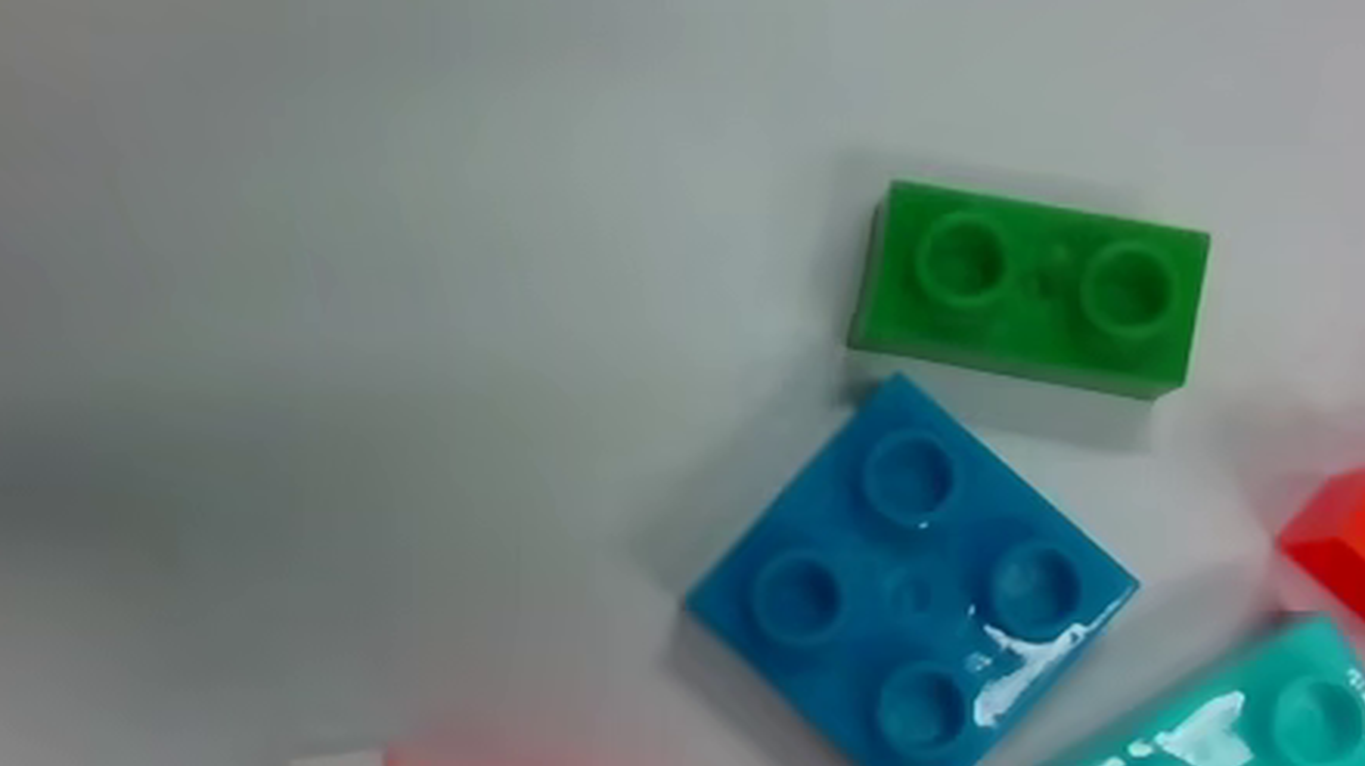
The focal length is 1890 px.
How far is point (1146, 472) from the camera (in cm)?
19.0
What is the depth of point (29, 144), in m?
0.198
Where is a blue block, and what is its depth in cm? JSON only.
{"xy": [910, 593], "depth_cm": 18.0}
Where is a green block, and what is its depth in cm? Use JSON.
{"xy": [994, 283], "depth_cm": 18.3}
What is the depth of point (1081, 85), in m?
0.193
